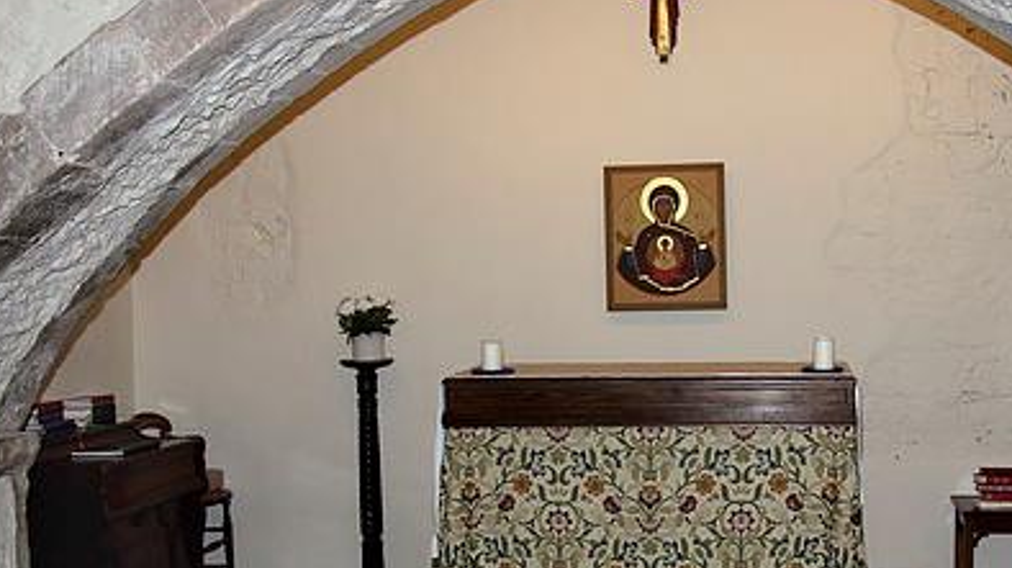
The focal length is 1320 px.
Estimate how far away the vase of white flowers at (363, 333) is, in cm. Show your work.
Edge pixels: (367, 294), (367, 363)
Physical size ≈ 28.2 cm
Size in the image = 363 - 294 = 69 px
Distance from the camera = focal length × physical size / size in the image = 1320 × 28.2 / 69 = 539.5 cm
